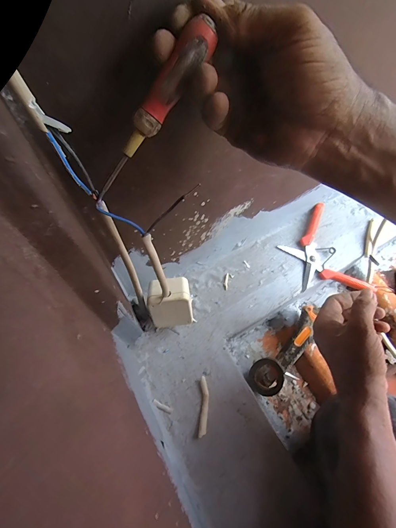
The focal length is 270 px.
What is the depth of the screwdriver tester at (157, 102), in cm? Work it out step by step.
Opposite edges: (205, 15), (100, 200)
Actual size across the line of sight ≈ 15.0 cm
Apparent size = sqrt((205 - 100)^2 + (200 - 15)^2) = 213 px
Depth = focal length * actual size / apparent size = 270 * 15.0 / 213 = 19.0 cm
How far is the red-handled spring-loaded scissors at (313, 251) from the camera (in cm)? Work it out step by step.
Opposite edges: (317, 203), (365, 288)
Actual size across the line of sight ≈ 17.4 cm
Apparent size = sqrt((365 - 317)^2 + (288 - 203)^2) = 98 px
Depth = focal length * actual size / apparent size = 270 * 17.4 / 98 = 47.9 cm
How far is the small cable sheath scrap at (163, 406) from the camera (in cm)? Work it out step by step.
Opposite edges: (152, 401), (172, 412)
Actual size across the line of sight ≈ 3.0 cm
Apparent size = sqrt((172 - 152)^2 + (412 - 401)^2) = 23 px
Depth = focal length * actual size / apparent size = 270 * 3.0 / 23 = 35.2 cm
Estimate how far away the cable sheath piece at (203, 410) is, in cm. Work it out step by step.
Opposite edges: (203, 375), (201, 438)
Actual size across the line of sight ≈ 8.7 cm
Apparent size = sqrt((203 - 201)^2 + (438 - 375)^2) = 63 px
Depth = focal length * actual size / apparent size = 270 * 8.7 / 63 = 37.3 cm
